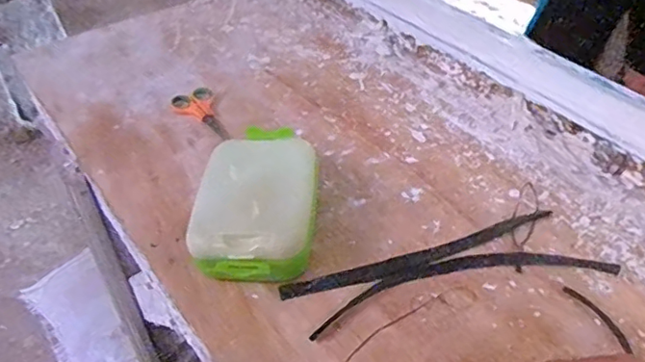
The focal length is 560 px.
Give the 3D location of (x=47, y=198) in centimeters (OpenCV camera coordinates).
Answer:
(-86.0, 5.6, 176.4)

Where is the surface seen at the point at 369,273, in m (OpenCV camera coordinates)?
(0.046, 0.092, 0.559)

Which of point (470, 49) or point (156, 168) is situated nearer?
point (156, 168)

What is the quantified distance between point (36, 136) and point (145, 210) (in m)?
1.621

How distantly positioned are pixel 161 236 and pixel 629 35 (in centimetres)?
108.8

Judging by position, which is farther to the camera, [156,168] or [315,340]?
[156,168]

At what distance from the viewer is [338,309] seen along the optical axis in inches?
20.80

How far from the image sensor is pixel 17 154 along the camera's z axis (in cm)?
198.3

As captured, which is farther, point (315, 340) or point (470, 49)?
point (470, 49)

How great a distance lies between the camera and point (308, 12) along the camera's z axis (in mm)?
959

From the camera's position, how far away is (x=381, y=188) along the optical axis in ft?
2.139

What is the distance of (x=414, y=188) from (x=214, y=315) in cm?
26.5

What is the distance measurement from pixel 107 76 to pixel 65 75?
0.190 feet

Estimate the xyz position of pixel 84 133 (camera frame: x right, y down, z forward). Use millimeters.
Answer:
(-308, -62, 729)

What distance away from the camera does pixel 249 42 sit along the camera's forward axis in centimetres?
89.1

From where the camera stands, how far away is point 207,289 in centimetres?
54.9

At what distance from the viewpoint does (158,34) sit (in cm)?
91.4

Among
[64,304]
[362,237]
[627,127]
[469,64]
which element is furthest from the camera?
[64,304]

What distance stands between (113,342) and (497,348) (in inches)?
45.35

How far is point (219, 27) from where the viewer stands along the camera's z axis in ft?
3.046

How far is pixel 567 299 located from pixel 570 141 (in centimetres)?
22.6

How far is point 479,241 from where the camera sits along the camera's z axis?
1.925 feet

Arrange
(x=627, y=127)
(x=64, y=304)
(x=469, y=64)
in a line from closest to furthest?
(x=627, y=127), (x=469, y=64), (x=64, y=304)
